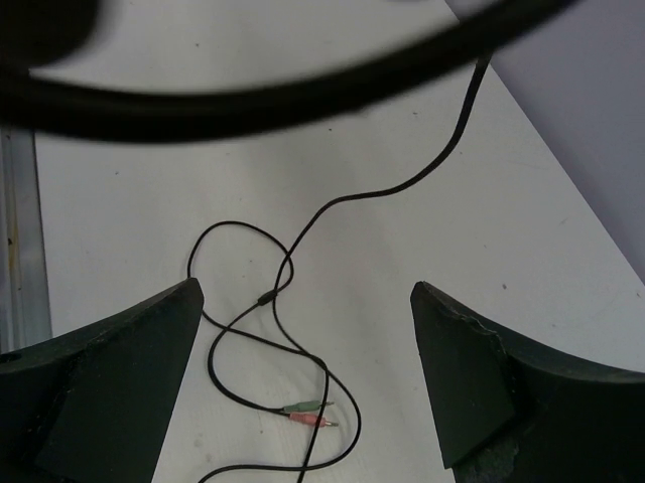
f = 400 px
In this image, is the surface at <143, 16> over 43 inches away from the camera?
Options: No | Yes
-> No
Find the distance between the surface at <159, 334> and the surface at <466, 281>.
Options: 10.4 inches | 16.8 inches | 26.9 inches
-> 16.8 inches
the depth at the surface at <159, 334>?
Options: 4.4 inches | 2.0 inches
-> 4.4 inches
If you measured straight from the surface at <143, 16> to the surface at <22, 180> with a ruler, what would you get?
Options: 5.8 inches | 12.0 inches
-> 12.0 inches
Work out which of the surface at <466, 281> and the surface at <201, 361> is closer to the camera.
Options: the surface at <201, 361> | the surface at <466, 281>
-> the surface at <201, 361>
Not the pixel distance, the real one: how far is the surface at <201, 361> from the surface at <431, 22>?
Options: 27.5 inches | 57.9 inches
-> 27.5 inches
